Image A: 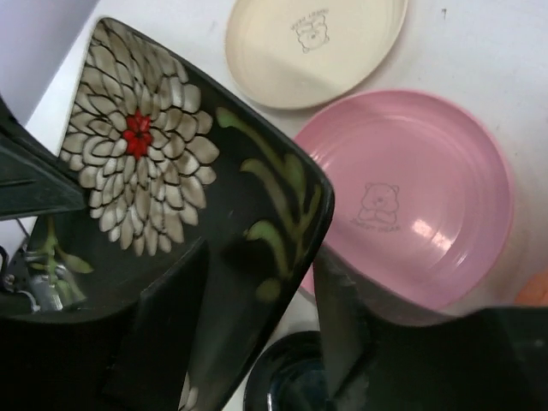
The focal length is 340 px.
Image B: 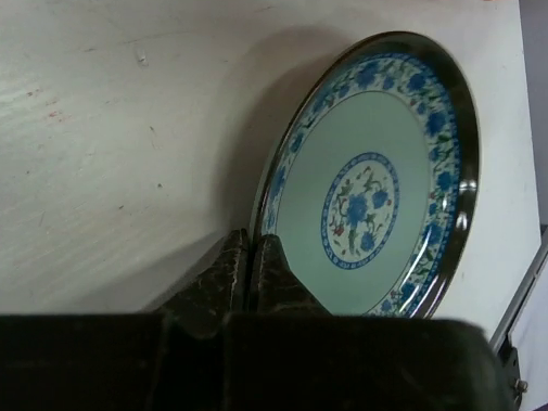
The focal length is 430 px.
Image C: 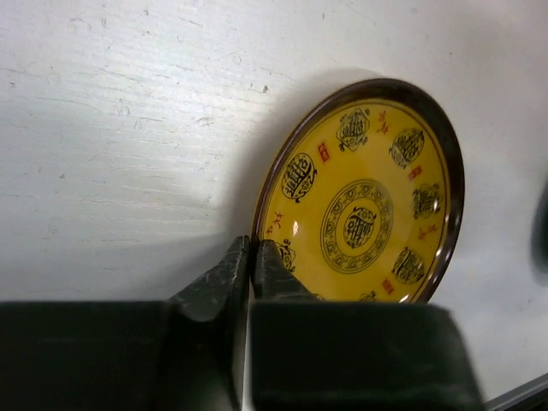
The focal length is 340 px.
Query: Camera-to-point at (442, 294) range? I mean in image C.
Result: 25.4 cm
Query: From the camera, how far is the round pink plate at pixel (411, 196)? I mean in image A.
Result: 29.3 cm
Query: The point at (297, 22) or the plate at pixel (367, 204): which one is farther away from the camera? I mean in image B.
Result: the plate at pixel (367, 204)
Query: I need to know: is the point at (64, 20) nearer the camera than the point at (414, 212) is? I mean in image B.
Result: yes
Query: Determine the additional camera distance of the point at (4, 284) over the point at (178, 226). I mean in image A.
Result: 34.5 cm
